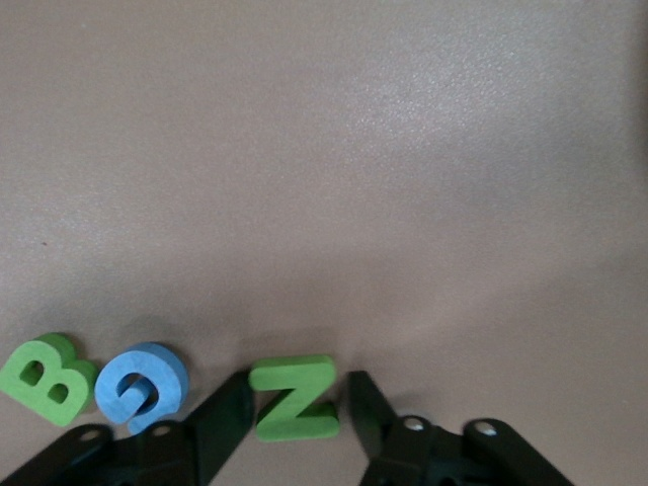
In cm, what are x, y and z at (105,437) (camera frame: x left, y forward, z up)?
(5.9, 10.4, -5.2)

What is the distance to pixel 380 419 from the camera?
0.118 meters

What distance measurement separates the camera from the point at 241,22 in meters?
0.137

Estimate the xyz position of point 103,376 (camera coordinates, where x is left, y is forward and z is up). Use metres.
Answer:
(0.080, 0.140, -0.047)

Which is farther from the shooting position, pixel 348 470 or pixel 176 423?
pixel 348 470

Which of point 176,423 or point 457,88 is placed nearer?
point 176,423

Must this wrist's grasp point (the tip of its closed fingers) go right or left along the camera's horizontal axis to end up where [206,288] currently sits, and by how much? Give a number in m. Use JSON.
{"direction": "left", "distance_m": 0.034}

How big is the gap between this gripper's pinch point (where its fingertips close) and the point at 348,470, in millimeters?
37

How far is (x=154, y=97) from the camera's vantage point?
0.140 m

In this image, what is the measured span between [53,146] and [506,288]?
0.176 meters

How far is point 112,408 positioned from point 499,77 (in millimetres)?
184

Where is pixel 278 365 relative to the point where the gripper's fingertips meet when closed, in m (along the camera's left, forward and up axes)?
(0.007, -0.018, 0.015)

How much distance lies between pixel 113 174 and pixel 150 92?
32 millimetres

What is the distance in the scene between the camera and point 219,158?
142mm

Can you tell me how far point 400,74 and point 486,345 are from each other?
0.349 feet

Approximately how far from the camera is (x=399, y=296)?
0.484 ft

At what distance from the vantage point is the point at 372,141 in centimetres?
14.2

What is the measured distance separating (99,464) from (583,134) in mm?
185

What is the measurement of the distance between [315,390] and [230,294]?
0.048 metres

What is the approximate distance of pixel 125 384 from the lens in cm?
14.6

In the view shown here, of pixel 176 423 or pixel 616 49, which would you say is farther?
pixel 616 49

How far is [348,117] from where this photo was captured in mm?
141

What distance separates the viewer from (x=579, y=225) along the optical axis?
0.146 metres

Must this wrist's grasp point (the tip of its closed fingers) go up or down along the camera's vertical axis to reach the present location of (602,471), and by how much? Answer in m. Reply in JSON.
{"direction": "down", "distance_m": 0.031}

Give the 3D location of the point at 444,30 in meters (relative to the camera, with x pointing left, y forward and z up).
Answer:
(-0.042, 0.138, 0.076)
